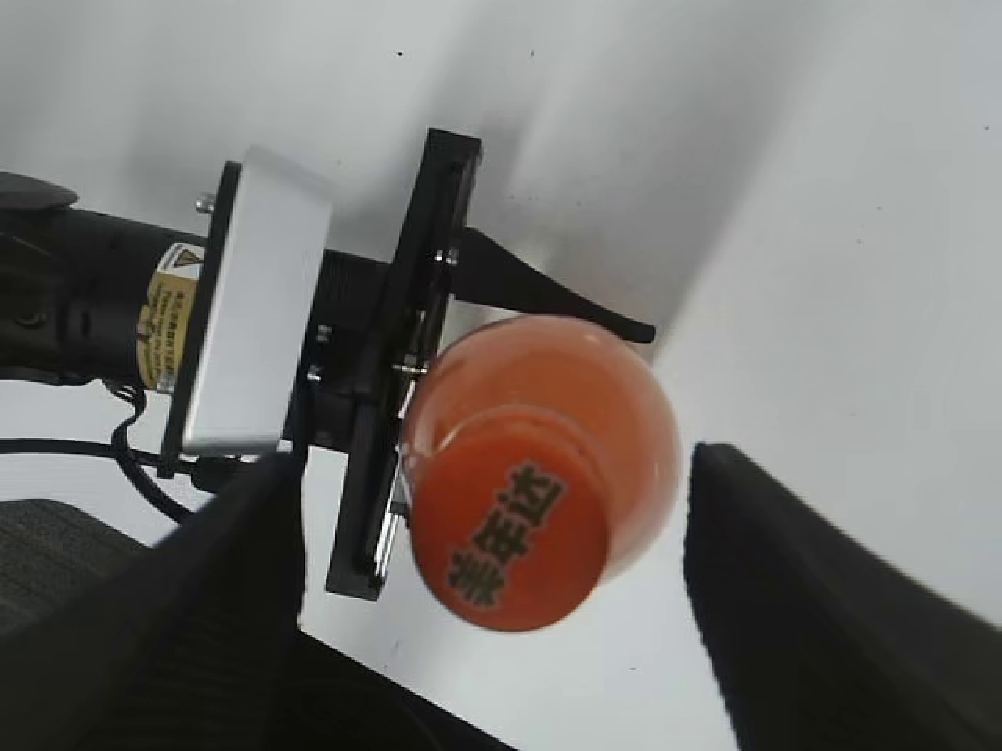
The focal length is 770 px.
**Question:** narrower than 1.2 centimetres, the orange cap?
1. No
2. Yes
**Answer:** 1.

**Question:** What depth does the camera see the bottle at?
1. 2.8 centimetres
2. 11.2 centimetres
3. 5.6 centimetres
4. 22.4 centimetres
**Answer:** 2.

